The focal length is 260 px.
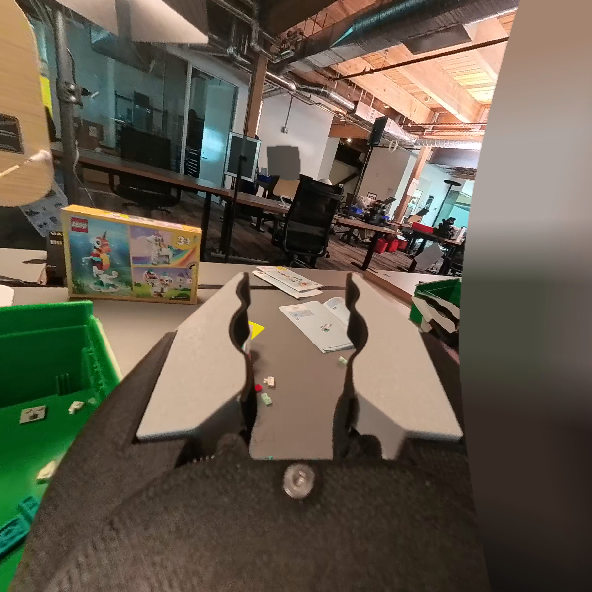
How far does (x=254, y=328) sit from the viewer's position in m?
0.493

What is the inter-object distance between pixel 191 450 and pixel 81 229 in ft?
1.553

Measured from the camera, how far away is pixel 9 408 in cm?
25.1

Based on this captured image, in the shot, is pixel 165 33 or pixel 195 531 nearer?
pixel 195 531

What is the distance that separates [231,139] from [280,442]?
7.524 ft

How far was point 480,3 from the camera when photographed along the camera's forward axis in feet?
7.072

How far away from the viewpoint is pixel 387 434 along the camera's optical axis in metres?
0.064

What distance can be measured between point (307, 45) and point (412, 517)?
5.377 meters

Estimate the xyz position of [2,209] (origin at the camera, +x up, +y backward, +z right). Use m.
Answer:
(0.778, -2.478, -2.668)

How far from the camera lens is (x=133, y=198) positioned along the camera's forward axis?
255.7cm

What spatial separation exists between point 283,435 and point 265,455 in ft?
0.109

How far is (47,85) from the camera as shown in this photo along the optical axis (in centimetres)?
431.8

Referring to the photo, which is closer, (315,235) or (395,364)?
(395,364)

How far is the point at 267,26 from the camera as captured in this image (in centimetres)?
413.0

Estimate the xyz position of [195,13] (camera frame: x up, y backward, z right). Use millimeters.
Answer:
(446, -430, -158)

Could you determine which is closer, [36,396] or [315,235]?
[36,396]

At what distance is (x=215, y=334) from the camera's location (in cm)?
9.1

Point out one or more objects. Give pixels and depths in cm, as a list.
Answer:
- shiny metal screw (298, 480): 5.1 cm
- green bin (39, 354): 25.5 cm
- lego box (132, 259): 44.4 cm
- table (151, 322): 43.4 cm
